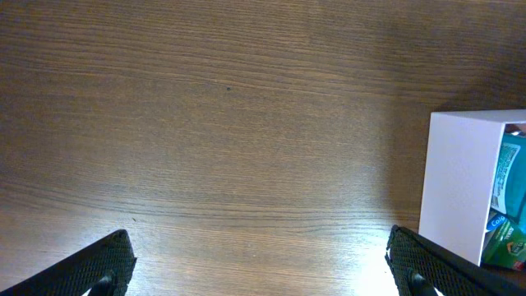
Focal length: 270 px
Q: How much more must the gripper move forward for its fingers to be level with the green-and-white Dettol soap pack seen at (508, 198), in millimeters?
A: 102 mm in the pointing direction.
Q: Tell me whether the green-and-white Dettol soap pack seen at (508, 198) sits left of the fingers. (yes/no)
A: No.
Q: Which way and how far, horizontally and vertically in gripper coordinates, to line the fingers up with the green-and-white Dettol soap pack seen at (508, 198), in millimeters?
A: It's 196 mm right and 57 mm down.
